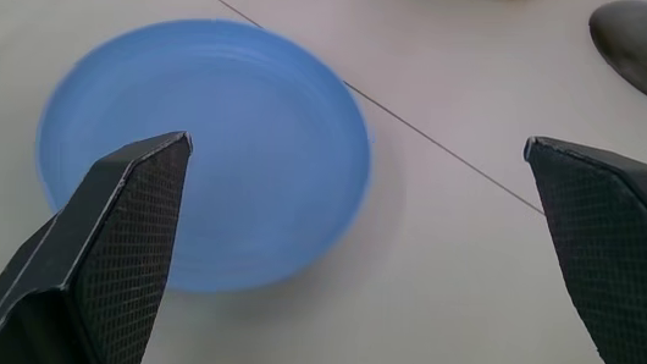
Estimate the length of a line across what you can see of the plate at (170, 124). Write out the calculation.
Physical size ≈ 18.6 cm
Endpoints: (77, 63), (339, 235)
Size in the image = √((339 − 77)² + (235 − 63)²) = 313 px
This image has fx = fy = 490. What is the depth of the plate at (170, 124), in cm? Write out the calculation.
Distance = focal length × physical size / size in the image = 490 × 18.6 / 313 = 29.1 cm
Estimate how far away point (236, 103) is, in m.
0.32
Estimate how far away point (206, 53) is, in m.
0.34
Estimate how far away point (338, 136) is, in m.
0.31
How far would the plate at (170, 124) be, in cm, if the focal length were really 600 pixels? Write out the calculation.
Distance = focal length × physical size / size in the image = 600 × 18.6 / 313 = 35.7 cm
